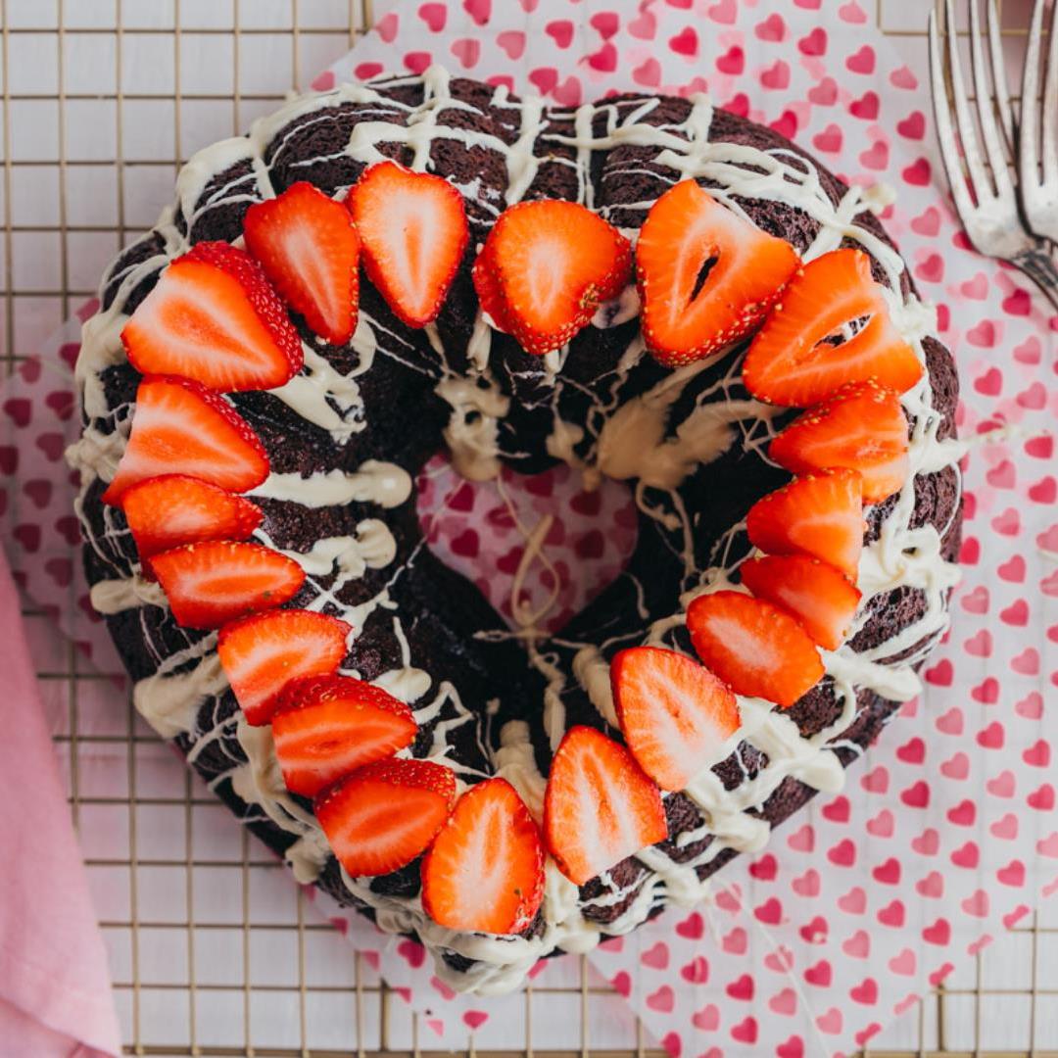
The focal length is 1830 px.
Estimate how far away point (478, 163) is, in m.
0.494
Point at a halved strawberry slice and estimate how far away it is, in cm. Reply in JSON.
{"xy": [703, 275], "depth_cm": 48.1}
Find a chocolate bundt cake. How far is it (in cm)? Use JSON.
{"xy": [520, 430], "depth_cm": 54.1}
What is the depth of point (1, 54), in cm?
56.2
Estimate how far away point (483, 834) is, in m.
0.475
